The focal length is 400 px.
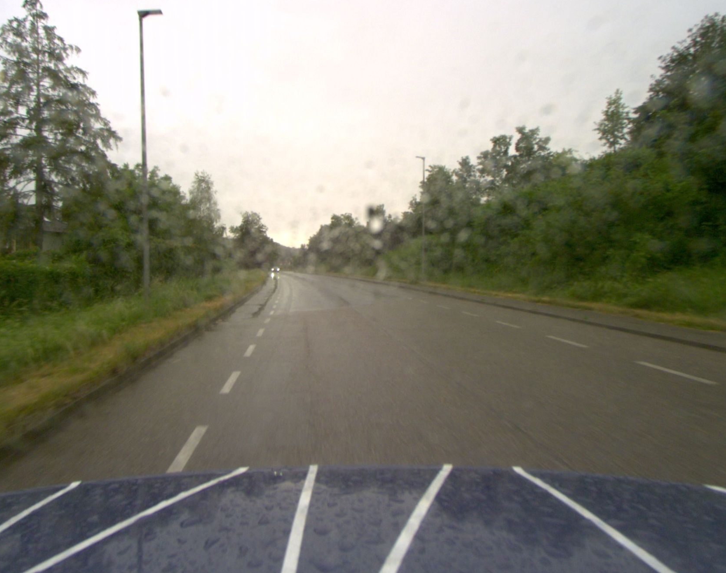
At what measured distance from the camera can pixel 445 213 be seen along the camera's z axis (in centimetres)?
2665

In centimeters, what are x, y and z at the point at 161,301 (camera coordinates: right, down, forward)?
(-576, 44, 1067)

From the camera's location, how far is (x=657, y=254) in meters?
12.9

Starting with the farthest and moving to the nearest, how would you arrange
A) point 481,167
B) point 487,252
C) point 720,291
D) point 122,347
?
point 481,167 → point 487,252 → point 720,291 → point 122,347

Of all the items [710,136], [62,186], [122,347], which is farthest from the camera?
[62,186]

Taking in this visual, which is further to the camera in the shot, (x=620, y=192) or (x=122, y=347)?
(x=620, y=192)

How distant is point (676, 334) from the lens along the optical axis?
28.8 feet

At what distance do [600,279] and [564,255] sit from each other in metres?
3.05

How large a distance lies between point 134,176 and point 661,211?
4325 cm

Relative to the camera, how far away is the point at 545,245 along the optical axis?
624 inches

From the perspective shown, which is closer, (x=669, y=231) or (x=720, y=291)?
(x=720, y=291)

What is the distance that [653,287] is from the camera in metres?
11.6

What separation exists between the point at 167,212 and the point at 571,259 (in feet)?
121

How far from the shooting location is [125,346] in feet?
22.5

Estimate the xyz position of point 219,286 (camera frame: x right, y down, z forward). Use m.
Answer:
(-5.84, -0.01, 15.32)

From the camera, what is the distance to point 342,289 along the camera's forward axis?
80.4 ft

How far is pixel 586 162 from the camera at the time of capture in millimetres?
22026

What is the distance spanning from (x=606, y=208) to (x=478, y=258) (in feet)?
26.5

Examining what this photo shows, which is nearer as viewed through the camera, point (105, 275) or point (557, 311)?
point (557, 311)

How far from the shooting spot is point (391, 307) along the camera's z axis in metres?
14.4

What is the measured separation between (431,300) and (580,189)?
26.7 ft

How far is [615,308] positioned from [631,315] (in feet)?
4.89

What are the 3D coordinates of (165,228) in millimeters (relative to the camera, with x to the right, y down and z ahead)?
(-17513, -5063, 32811)
